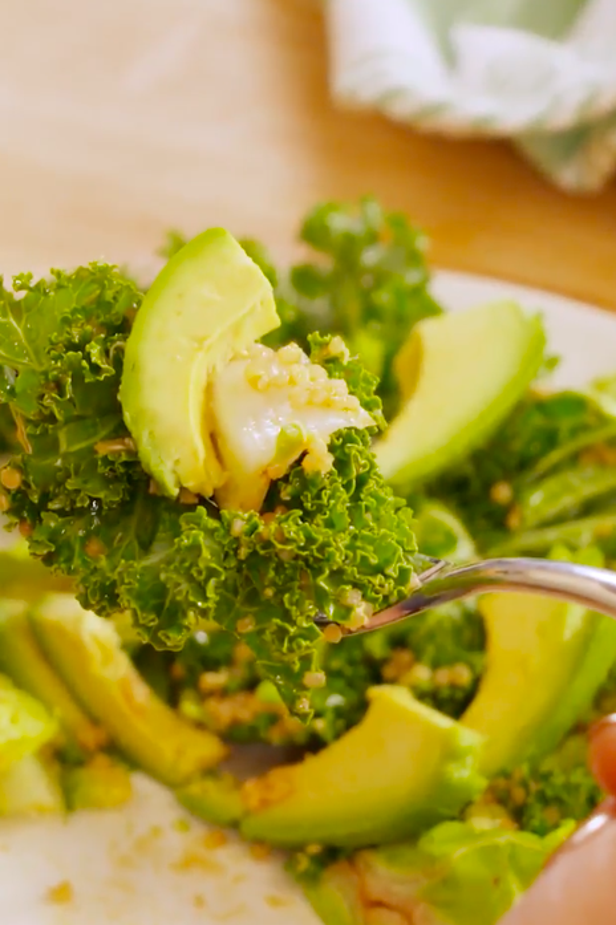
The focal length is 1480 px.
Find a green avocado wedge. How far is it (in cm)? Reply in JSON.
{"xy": [189, 353], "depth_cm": 27.9}
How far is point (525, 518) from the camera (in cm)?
41.5
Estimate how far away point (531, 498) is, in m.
0.418
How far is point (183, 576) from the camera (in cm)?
27.9
